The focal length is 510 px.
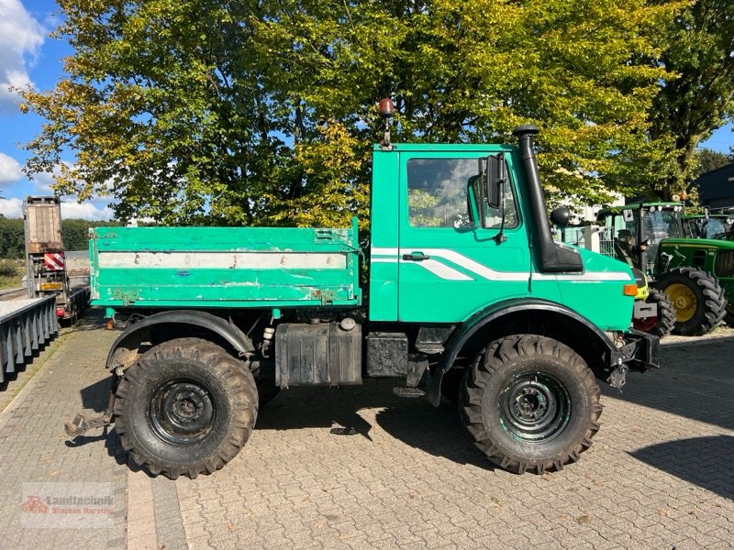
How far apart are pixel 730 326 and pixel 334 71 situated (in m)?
9.23

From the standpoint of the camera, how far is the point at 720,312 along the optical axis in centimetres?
909

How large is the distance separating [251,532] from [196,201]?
7.27m

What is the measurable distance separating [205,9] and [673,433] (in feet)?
34.6

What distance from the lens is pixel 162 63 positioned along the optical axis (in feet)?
31.8

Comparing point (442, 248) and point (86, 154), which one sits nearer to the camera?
point (442, 248)

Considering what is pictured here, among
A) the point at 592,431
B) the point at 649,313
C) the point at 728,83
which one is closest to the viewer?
the point at 592,431

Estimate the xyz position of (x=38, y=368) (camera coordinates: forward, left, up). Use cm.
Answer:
(823, 531, -152)

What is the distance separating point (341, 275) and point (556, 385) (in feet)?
6.33

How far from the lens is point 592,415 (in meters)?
3.99

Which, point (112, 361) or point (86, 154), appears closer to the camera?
point (112, 361)

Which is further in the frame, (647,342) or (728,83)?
(728,83)

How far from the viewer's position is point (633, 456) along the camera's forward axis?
4.26 metres

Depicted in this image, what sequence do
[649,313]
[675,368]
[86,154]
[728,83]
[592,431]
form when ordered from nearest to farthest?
[592,431] → [649,313] → [675,368] → [86,154] → [728,83]

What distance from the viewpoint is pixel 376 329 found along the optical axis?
444 cm

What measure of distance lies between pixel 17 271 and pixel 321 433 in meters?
48.9

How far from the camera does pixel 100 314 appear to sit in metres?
15.1

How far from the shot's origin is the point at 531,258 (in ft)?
13.6

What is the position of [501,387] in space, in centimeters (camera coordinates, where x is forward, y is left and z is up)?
(397, -105, -88)

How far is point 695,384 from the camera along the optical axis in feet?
21.0

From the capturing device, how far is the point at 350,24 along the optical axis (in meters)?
8.66

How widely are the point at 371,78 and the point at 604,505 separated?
7.00 metres

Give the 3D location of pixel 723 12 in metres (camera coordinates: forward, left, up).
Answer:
(15.49, -10.84, 7.99)
